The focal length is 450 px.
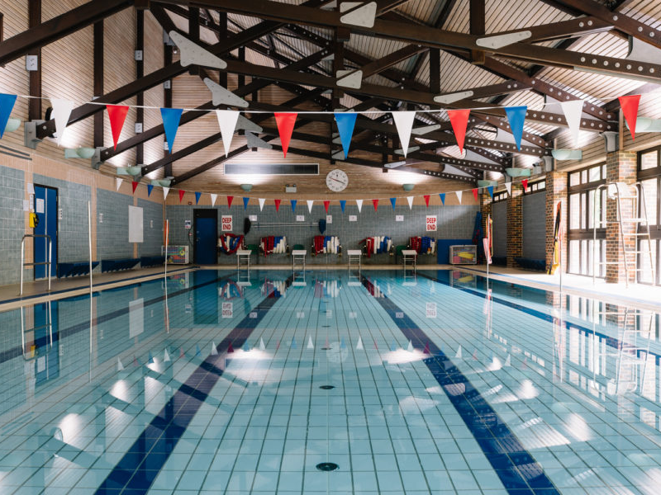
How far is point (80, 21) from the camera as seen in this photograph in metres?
5.90

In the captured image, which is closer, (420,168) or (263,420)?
(263,420)

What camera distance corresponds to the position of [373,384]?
2.79 m

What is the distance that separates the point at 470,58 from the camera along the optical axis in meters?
5.45

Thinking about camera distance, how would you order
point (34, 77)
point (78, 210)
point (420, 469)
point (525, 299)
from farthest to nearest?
point (78, 210) → point (34, 77) → point (525, 299) → point (420, 469)

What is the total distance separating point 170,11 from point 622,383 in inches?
520

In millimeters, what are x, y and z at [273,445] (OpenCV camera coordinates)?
(-247, 862, 1944)

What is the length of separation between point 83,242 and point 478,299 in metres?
8.16

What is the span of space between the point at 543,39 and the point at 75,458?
227 inches

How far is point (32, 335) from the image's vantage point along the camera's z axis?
4.05 m

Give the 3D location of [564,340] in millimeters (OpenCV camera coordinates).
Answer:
(2023, 803, 3867)

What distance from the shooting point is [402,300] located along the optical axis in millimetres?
6432

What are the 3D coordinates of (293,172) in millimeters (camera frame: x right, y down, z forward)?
(-1184, -2405, 14345)

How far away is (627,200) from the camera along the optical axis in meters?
7.37

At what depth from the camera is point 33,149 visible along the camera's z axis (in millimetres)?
7884

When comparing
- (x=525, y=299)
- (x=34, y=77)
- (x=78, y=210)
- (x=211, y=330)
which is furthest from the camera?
(x=78, y=210)

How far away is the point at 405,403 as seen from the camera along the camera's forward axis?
2438 mm

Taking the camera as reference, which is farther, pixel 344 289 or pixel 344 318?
pixel 344 289

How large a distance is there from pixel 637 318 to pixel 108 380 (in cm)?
507

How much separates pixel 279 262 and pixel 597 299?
9902 millimetres

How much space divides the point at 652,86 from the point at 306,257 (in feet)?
33.7

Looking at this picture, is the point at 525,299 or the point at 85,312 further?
the point at 525,299

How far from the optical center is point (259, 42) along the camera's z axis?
11.6 meters
